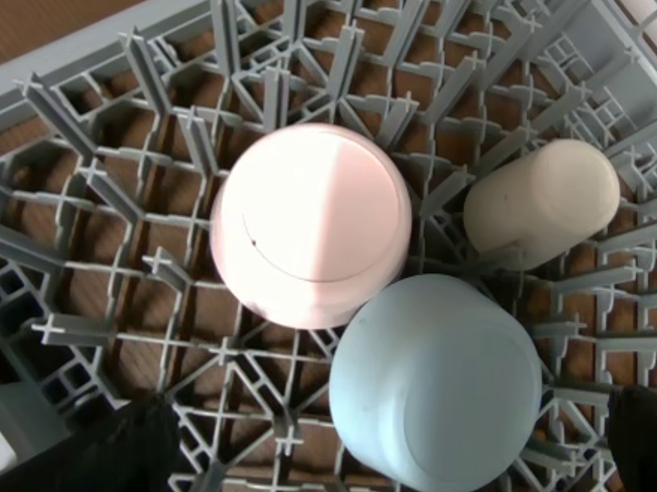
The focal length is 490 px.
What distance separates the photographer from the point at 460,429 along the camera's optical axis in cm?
23.4

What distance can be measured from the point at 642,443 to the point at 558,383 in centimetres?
27.9

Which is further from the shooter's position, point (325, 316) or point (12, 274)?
point (12, 274)

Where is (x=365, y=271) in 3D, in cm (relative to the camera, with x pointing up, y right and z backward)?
(-1.3, 2.0, -25.0)

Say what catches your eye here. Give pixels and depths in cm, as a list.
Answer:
- white bowl [310,220]: 25.1 cm

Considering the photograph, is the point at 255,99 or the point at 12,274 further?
the point at 255,99

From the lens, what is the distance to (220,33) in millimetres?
304

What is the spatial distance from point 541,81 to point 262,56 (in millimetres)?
226

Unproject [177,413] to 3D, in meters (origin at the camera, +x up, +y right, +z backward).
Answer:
(-0.100, -0.089, -0.301)

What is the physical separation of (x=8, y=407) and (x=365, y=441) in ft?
0.594

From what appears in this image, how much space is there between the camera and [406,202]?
0.860 ft

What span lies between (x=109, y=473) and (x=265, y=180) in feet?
0.612

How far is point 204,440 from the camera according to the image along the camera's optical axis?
0.300 meters

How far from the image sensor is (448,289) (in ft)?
0.831

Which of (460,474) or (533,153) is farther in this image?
(533,153)

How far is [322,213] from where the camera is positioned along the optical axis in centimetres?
25.2

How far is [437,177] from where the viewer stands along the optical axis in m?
0.353

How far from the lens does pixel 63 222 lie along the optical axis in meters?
0.315
